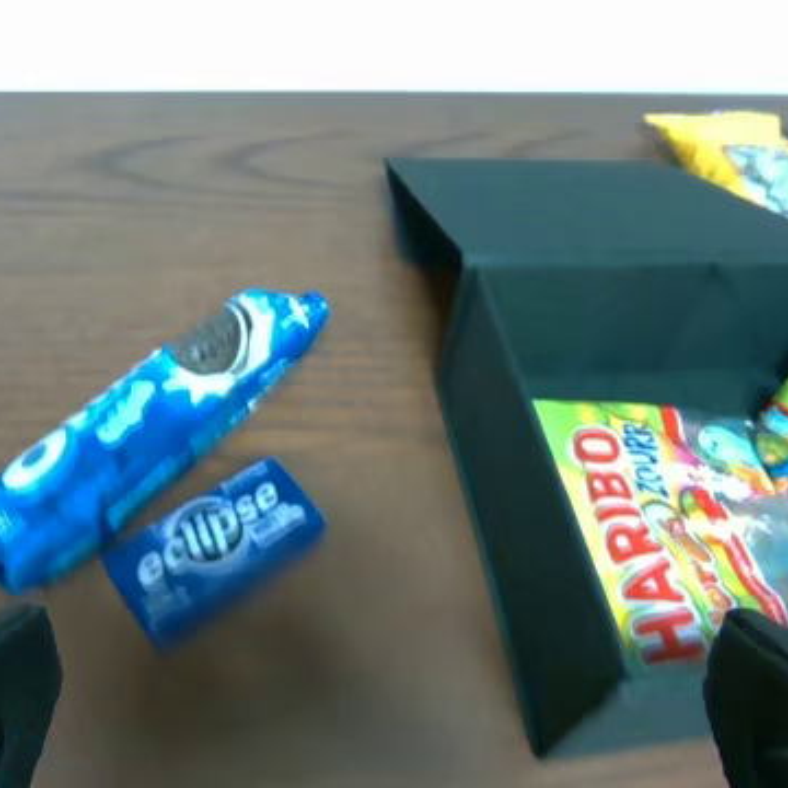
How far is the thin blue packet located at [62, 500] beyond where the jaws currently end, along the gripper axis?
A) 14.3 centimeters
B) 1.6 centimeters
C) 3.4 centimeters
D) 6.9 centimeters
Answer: A)
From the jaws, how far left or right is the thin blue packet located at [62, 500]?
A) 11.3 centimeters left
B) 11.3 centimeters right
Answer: A)
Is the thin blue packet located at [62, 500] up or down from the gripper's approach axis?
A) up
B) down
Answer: B)
